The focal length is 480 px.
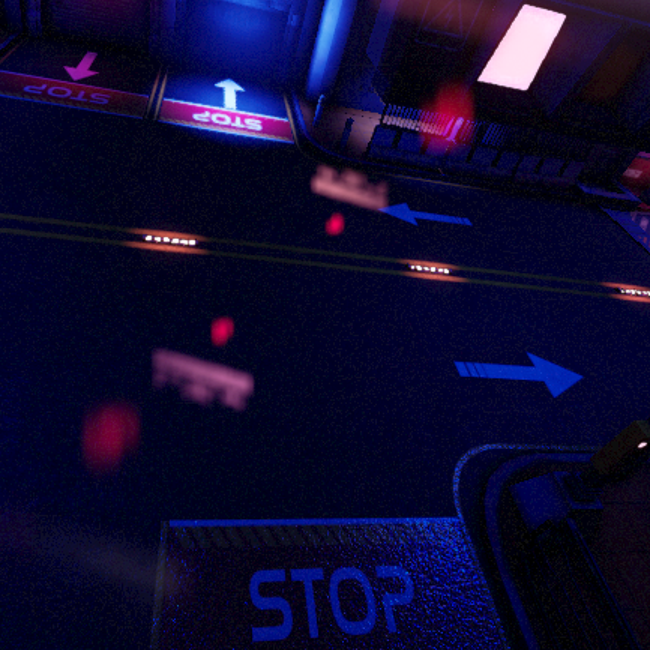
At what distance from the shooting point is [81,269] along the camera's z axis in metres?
8.85

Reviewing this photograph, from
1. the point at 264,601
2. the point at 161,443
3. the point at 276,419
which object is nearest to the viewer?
the point at 264,601

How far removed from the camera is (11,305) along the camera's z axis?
7.85 meters

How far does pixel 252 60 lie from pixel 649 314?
53.4 feet

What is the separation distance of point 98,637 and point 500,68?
648cm

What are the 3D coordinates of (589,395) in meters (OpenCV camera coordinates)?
(5.27, 1.34, 10.38)

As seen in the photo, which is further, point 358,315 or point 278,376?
point 358,315

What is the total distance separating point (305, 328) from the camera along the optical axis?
9.45 meters

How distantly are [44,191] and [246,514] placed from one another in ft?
27.4

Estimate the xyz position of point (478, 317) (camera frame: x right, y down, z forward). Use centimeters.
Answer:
(340, -24, 1120)

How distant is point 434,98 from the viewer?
2554 mm

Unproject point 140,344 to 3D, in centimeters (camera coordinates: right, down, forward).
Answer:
(-318, 31, 808)

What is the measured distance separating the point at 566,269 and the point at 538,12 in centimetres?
1270

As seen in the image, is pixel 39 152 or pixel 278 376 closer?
pixel 278 376

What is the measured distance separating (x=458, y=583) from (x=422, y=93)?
21.5ft

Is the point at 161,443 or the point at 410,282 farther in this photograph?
the point at 410,282

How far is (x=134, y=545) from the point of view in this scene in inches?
239

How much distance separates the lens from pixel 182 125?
551 inches

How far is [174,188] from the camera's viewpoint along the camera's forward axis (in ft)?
37.9

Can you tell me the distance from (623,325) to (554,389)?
3.88 metres

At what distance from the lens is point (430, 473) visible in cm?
803

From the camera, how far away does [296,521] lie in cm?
688

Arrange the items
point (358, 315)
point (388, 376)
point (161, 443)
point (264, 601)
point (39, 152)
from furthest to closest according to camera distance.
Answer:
point (39, 152), point (358, 315), point (388, 376), point (161, 443), point (264, 601)
